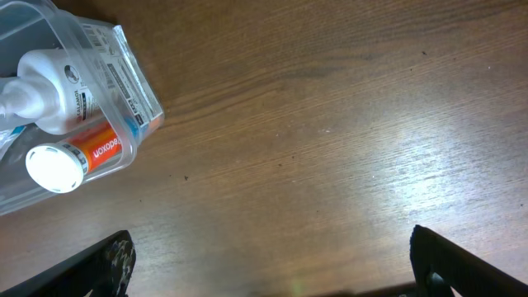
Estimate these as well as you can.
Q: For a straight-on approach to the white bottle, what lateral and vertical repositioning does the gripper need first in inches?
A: Left by 6.0 in, up by 1.0 in.
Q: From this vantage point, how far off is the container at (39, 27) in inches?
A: 7.9 in.
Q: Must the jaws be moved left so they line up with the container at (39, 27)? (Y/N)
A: Y.
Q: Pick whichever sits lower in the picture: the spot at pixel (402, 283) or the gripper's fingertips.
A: The spot at pixel (402, 283).
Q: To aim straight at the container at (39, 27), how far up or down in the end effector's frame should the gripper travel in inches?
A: Up by 2.8 in.
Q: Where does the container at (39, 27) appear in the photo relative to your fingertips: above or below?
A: Above.
